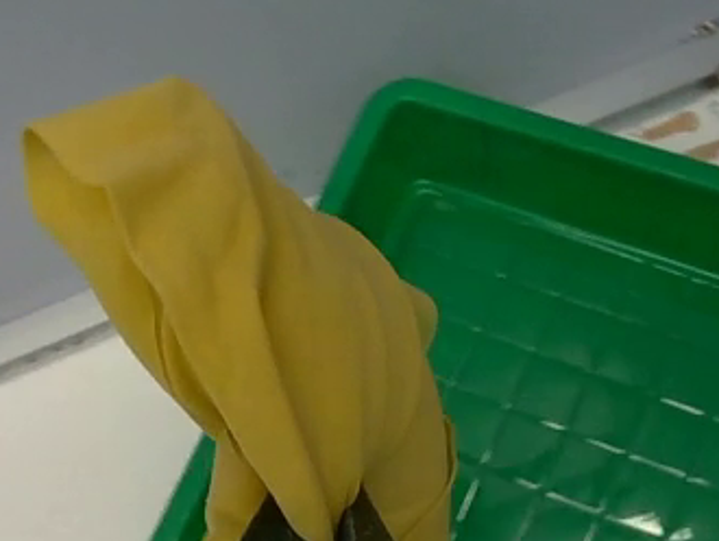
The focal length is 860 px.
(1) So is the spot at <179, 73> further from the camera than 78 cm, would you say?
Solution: No.
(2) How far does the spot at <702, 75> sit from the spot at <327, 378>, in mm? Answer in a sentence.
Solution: The spot at <327, 378> and the spot at <702, 75> are 363 mm apart.
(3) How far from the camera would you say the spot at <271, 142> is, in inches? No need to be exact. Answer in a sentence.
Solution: The spot at <271, 142> appears at a camera distance of 15 in.
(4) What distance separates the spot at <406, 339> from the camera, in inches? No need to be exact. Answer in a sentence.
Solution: The depth of the spot at <406, 339> is 6 in.
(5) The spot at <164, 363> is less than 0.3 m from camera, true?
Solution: Yes.
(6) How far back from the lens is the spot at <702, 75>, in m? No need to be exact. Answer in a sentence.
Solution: The z-distance from the camera to the spot at <702, 75> is 0.43 m.
